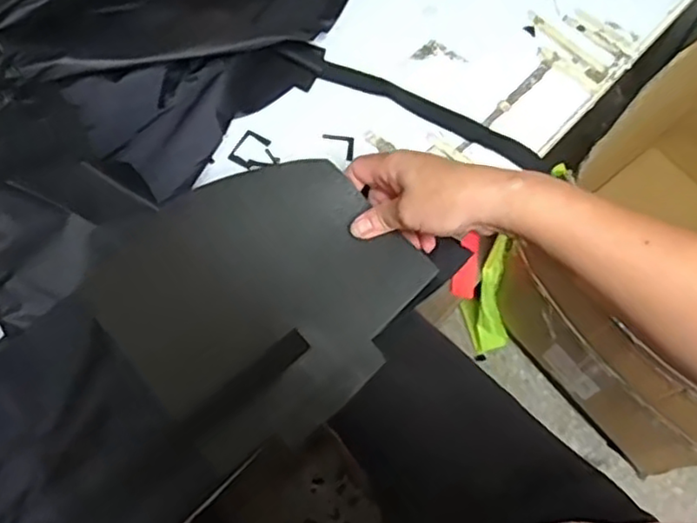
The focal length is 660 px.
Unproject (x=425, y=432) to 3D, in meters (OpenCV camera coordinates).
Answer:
(0.070, 0.156, 0.608)

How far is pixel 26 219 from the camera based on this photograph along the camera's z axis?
49.3 centimetres

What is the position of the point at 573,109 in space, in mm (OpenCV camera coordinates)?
(205, -139, 607)

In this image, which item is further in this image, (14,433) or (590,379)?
(590,379)

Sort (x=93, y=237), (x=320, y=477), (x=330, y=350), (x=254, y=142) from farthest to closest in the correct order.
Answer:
(x=320, y=477) → (x=254, y=142) → (x=93, y=237) → (x=330, y=350)

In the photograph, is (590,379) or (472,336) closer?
(590,379)

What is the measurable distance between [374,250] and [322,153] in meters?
0.118

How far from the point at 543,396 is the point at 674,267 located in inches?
35.38

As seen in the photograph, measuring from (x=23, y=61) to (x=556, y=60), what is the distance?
0.452 metres

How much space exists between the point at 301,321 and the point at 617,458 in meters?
0.938

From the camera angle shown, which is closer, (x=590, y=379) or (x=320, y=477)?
(x=590, y=379)

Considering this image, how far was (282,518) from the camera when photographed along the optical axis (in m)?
1.144

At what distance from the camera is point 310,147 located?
58.4 cm

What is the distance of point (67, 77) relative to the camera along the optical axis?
501mm

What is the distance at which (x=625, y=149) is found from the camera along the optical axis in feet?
4.693

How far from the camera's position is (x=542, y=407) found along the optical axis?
124.7 cm

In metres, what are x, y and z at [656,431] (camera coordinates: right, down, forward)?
(0.459, 0.253, 0.989)

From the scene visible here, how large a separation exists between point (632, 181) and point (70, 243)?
129.4 cm

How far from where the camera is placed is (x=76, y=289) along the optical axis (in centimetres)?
50.6

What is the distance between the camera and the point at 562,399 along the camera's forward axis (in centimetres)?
122.7

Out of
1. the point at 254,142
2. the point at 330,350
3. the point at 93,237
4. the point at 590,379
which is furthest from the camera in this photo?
the point at 590,379

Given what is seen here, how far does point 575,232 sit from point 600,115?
2.665 ft

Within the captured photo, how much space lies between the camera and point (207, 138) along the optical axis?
563 mm
